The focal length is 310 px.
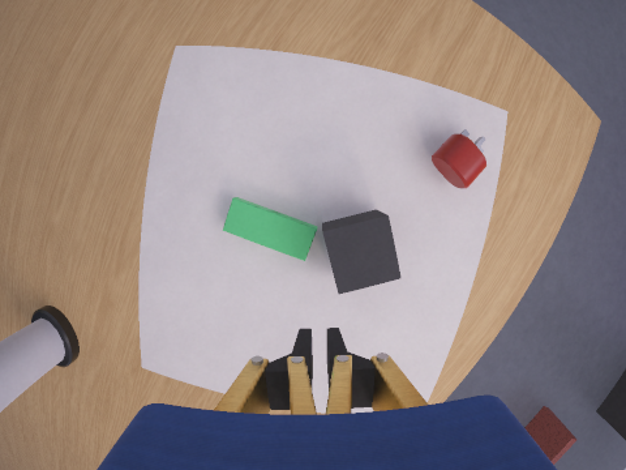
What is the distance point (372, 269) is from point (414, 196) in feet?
0.29

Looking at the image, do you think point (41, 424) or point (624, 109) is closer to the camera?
point (41, 424)

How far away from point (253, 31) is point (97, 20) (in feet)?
0.72

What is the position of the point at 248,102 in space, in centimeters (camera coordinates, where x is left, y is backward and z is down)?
(6.1, -26.7, -12.4)

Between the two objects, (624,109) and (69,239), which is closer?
(69,239)

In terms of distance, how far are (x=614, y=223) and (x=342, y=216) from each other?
1663 mm

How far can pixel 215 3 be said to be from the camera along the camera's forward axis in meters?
0.25

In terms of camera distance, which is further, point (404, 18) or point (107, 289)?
point (107, 289)

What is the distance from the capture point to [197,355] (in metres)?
0.31

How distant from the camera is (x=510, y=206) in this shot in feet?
0.91

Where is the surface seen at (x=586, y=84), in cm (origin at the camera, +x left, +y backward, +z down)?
(-127.8, -91.6, -70.8)

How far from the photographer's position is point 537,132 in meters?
0.26

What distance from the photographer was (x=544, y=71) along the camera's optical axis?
0.813ft

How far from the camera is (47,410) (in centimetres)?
35.6

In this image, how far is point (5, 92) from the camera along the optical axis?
26.3 cm

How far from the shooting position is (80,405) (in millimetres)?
344

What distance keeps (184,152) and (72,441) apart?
23.17 inches
